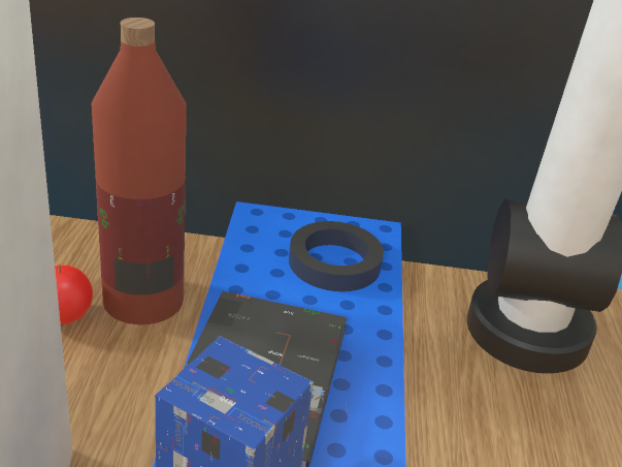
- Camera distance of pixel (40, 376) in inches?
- Pixel (40, 376) sits 21.2 inches from the camera.
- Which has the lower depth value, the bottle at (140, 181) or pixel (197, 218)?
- Comparing how far the bottle at (140, 181) and pixel (197, 218) are from the camera, the nearer is the bottle at (140, 181).
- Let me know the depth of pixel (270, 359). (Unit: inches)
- In camera coordinates, pixel (270, 359) has a depth of 30.4 inches.
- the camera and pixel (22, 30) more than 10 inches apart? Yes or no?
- Yes
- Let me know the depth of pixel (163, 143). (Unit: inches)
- Measured from the camera, pixel (163, 143) is 28.5 inches away.
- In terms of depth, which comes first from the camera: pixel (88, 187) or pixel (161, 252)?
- The nearer to the camera, of pixel (88, 187) and pixel (161, 252), is pixel (161, 252).
